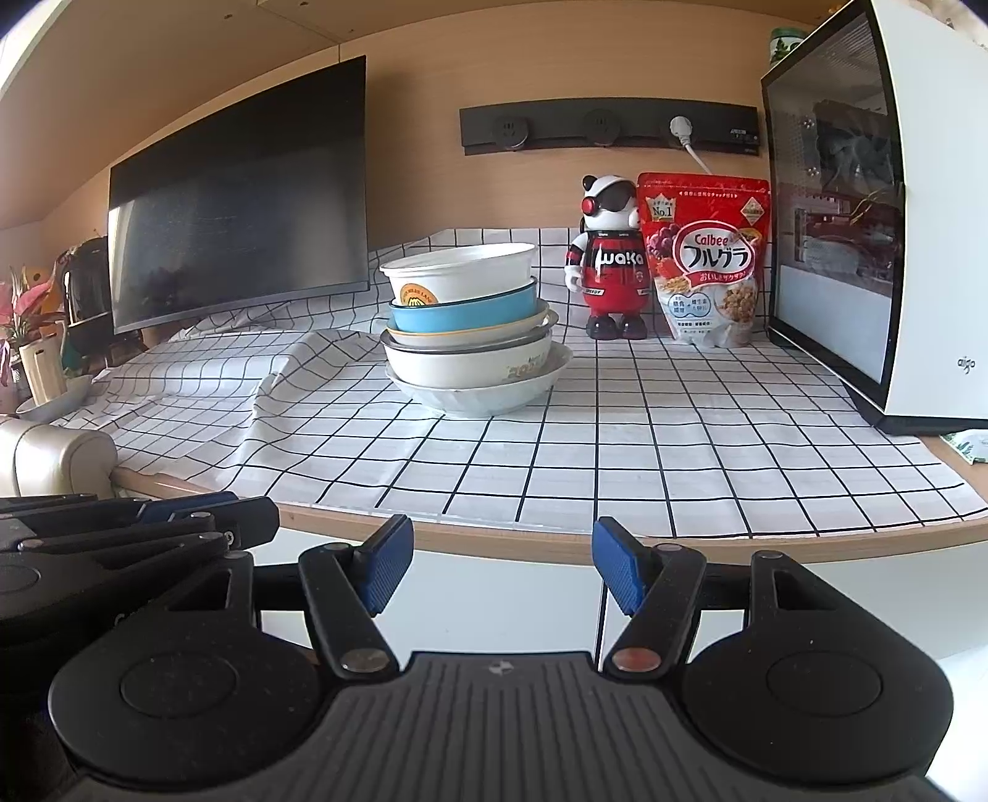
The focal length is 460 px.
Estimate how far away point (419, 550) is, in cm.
28.2
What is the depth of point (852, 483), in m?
0.265
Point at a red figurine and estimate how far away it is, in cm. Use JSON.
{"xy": [605, 260], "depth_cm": 60.3}
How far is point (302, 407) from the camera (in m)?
0.488
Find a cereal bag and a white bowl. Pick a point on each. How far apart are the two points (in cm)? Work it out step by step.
Cereal bag: pixel (704, 226), depth ≈ 56.8 cm
White bowl: pixel (478, 271), depth ≈ 36.0 cm
Difference across the image ≈ 34.2 cm
Depth difference = 56.8 - 36.0 = 20.8 cm
Total distance = √(difference across the image² + depth difference²) = √(34.2² + 20.8²) = 40.0 cm
